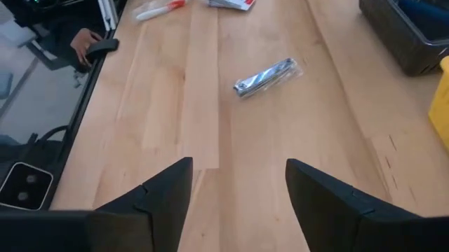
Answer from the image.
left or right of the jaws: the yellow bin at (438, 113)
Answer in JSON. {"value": "right"}
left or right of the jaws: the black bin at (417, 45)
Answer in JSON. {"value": "right"}
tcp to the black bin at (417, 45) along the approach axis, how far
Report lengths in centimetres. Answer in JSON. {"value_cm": 11.4}
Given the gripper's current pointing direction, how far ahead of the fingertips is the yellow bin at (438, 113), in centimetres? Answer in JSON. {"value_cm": 8.5}
